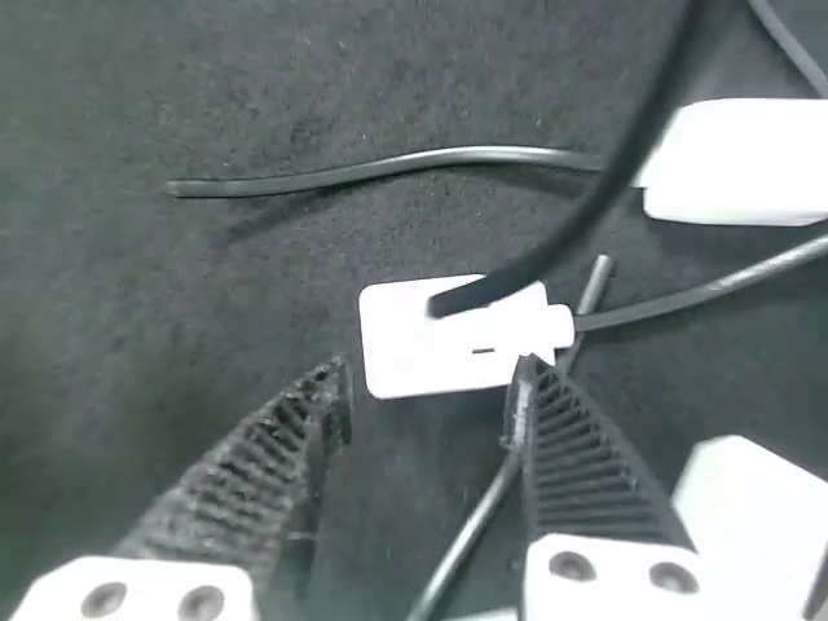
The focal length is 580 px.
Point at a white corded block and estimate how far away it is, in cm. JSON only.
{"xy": [418, 355], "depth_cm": 13.5}
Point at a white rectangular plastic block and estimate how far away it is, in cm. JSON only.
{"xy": [752, 510], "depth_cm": 13.6}
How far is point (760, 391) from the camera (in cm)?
15.6
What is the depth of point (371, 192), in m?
0.163
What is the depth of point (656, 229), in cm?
16.1
